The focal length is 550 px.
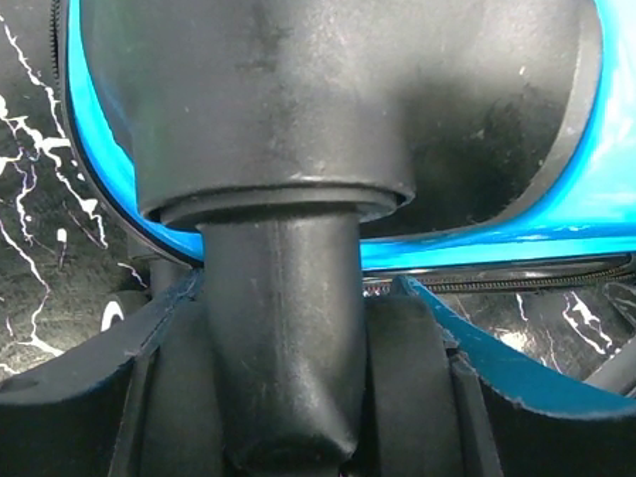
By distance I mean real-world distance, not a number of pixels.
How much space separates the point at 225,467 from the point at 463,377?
3.9 cm

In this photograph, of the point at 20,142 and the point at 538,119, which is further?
the point at 20,142

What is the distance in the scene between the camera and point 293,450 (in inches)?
3.14

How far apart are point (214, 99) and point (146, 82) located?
12 mm

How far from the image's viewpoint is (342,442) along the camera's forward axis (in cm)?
8.1

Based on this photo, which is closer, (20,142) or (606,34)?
(606,34)

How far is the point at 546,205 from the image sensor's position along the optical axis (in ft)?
0.326

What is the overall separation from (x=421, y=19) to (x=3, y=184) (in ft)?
0.888

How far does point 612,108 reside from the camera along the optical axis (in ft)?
0.294

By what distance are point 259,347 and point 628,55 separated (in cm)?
7.4

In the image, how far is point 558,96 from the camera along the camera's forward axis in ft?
0.286

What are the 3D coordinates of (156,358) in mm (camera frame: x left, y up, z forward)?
(27, -20, 92)

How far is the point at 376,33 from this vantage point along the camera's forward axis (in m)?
0.076

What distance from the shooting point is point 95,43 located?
3.22 inches

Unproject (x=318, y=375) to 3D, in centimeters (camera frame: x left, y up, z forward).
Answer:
(0.0, -2.0, 8.0)

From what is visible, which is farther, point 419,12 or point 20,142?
point 20,142

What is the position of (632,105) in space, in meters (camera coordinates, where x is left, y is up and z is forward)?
(-0.052, 0.022, 0.090)

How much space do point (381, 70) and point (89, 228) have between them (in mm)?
253

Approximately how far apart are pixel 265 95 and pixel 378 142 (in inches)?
0.67

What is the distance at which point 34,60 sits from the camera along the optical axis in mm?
290

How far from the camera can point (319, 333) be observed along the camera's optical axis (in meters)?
0.080
